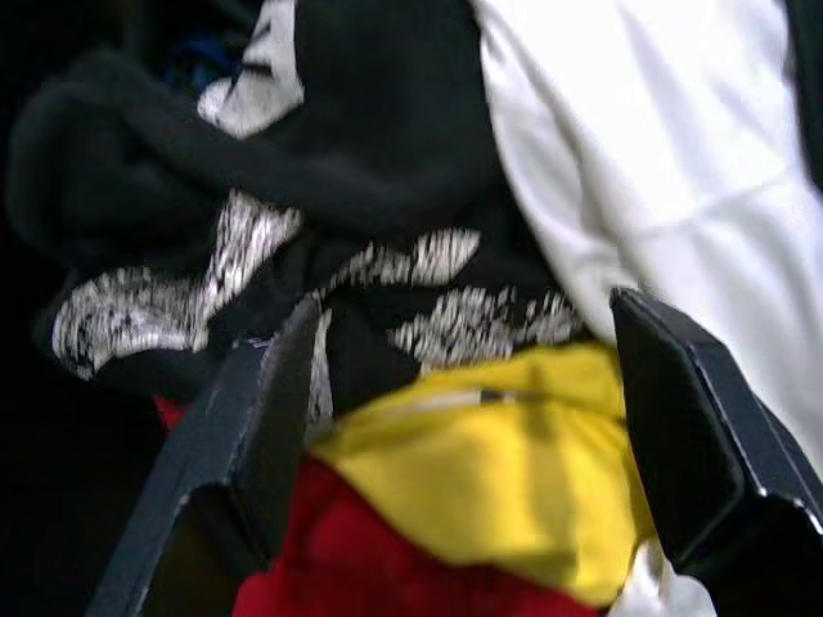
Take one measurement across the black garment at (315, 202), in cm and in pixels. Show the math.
True size: about 14.1 cm
Edge pixels: (65, 287), (492, 144)
Apparent size = sqrt((492 - 65)^2 + (287 - 144)^2) = 450 px
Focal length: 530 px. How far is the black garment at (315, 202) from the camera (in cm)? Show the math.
Depth = focal length * true size / apparent size = 530 * 14.1 / 450 = 16.6 cm
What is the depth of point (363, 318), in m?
0.176
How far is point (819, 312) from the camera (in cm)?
16.4
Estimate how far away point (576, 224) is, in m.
0.166
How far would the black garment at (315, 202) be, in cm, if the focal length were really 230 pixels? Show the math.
Depth = focal length * true size / apparent size = 230 * 14.1 / 450 = 7.2 cm
